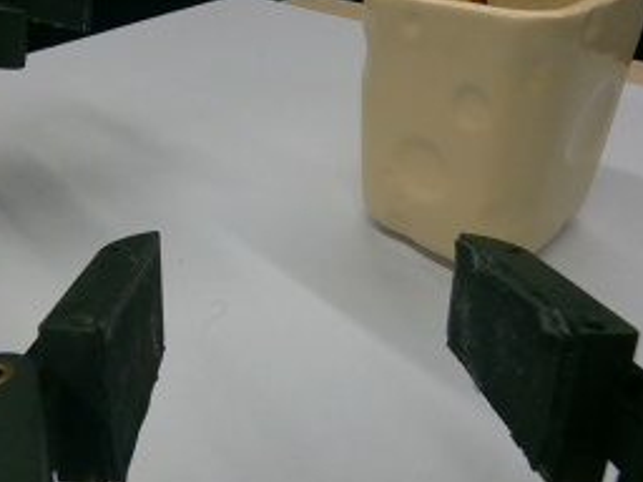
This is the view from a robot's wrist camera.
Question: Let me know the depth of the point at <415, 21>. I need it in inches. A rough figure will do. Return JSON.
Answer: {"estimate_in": 8}

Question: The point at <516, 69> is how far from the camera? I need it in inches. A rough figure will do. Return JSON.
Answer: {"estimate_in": 7}

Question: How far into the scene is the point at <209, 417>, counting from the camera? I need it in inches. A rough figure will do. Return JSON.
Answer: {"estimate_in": 7}

